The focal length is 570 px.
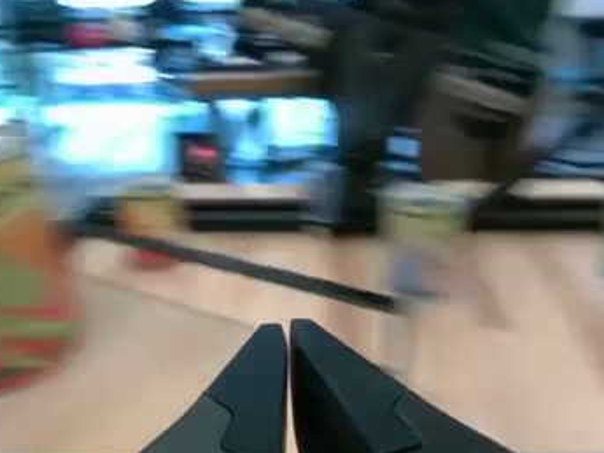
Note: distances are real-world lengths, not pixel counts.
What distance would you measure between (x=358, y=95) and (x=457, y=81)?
0.084 metres

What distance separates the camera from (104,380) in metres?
0.232

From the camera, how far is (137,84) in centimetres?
412.1

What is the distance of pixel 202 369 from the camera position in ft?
0.787

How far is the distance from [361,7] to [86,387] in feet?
0.829

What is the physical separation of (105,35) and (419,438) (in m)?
4.431

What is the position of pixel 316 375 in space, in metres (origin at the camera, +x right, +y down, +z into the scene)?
(0.002, 0.022, 0.082)

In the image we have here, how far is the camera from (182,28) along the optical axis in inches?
157.45

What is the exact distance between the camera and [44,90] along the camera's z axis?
413.5 centimetres

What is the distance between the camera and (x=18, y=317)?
208 millimetres

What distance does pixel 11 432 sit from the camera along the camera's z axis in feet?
0.662

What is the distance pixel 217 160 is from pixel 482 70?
73.83 inches

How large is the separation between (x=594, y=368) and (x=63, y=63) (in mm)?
4325

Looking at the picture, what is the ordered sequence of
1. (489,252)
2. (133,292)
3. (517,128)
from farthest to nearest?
1. (489,252)
2. (517,128)
3. (133,292)

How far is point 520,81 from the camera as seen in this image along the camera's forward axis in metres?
0.362

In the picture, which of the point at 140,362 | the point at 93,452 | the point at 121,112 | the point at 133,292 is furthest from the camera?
the point at 121,112

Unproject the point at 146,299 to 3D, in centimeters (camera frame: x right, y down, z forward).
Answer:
(-8.4, 4.0, 29.7)

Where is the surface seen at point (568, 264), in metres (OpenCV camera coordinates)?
(0.287, 0.043, 0.655)

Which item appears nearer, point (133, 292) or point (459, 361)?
point (133, 292)

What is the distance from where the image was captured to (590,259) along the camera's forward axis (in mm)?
664

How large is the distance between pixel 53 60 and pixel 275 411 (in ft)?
15.032

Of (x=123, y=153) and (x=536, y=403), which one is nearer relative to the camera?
(x=536, y=403)

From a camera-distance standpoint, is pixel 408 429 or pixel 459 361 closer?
pixel 408 429
